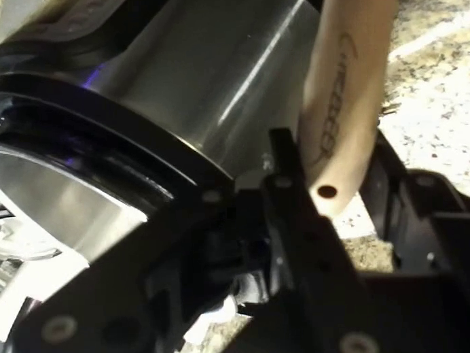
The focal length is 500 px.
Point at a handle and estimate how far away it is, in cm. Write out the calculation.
Pixel: (343, 90)
Opposite edges: (318, 35), (388, 45)
Span in pixels = sqrt((388 - 318)**2 + (45 - 35)**2) = 71 px
Actual span ~ 2.1 cm
Depth = focal length * actual span / span in pixels = 500 * 2.1 / 71 = 14.8 cm
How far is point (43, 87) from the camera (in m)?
0.258
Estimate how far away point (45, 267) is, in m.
1.331
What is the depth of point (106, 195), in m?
0.247
